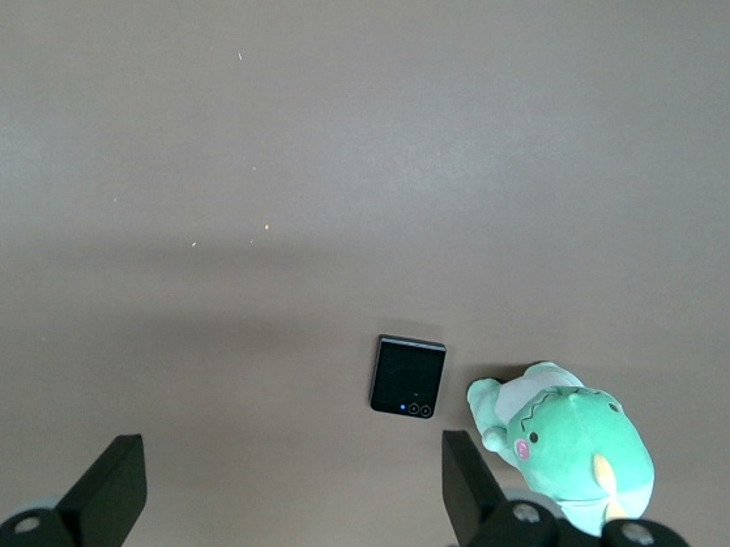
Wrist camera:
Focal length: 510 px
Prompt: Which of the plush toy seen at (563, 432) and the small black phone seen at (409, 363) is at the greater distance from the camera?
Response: The small black phone.

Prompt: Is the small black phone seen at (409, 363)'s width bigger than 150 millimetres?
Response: No.

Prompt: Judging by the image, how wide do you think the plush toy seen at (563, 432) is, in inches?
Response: Approx. 3.8 inches.

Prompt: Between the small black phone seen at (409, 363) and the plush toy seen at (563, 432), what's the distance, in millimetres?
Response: Approx. 180 millimetres.

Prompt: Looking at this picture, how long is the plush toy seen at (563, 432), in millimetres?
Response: Approx. 157 millimetres.

